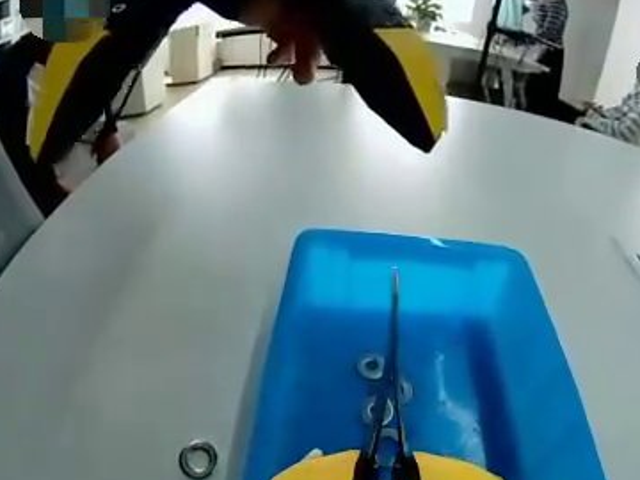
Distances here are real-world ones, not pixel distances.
how far the spot at pixel (555, 242) from the spot at pixel (136, 406)
Approx. 335 mm.
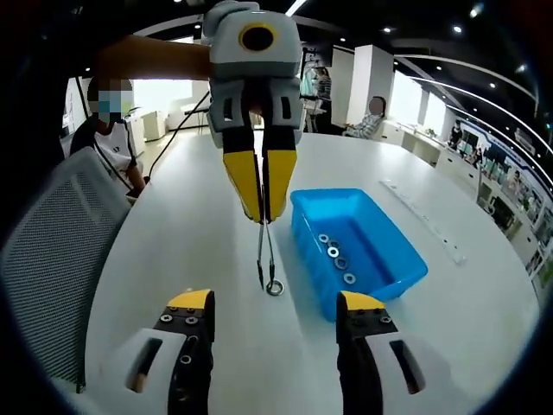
how far the spot at pixel (174, 150) from the spot at pixel (343, 117)
Approx. 4352 mm.
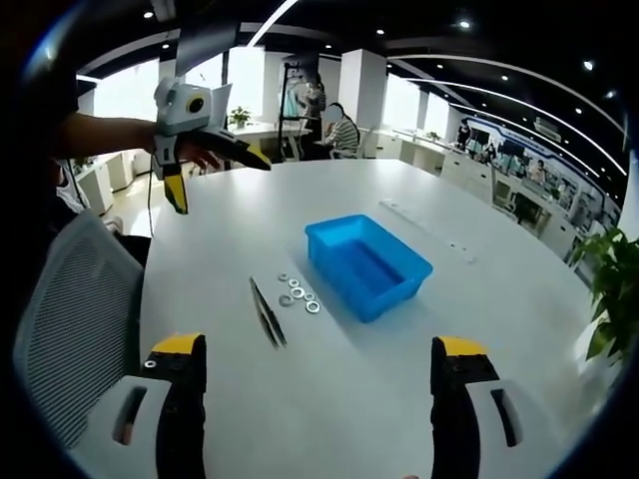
how far the spot at pixel (329, 407) from the spot at pixel (289, 348)
Approx. 80 mm.
